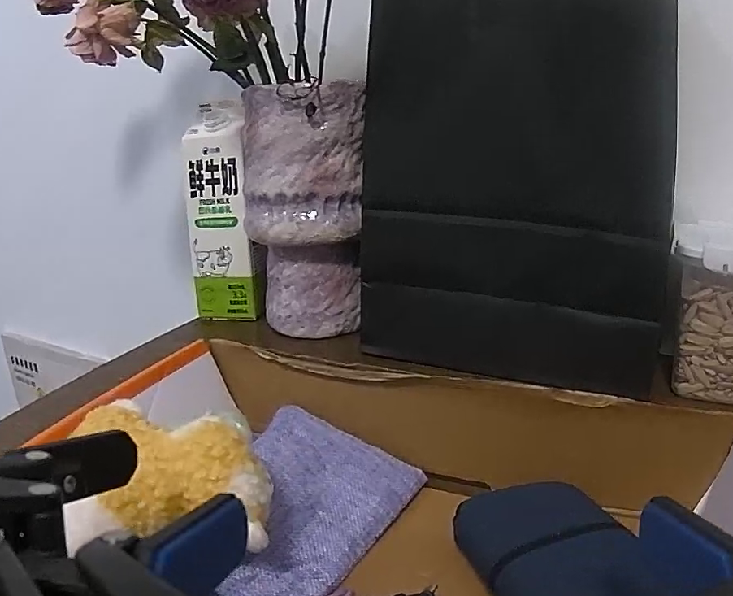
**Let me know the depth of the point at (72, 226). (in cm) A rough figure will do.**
94 cm.

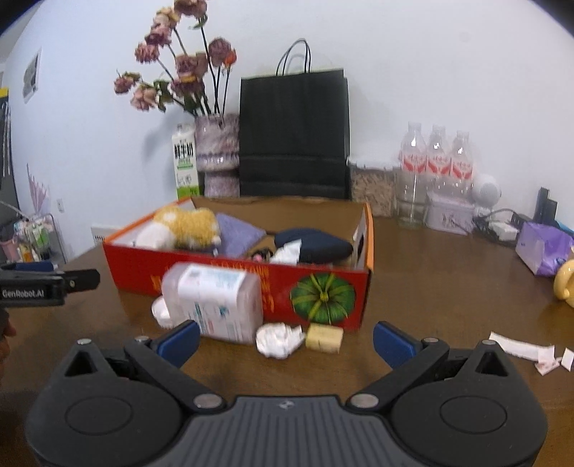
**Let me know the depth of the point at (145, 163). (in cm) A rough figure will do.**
85 cm.

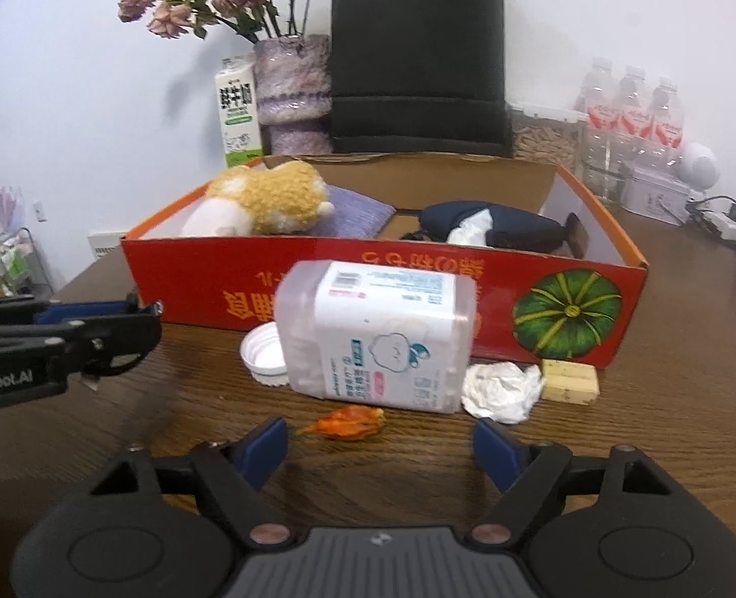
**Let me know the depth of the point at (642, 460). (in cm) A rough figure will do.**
7 cm.

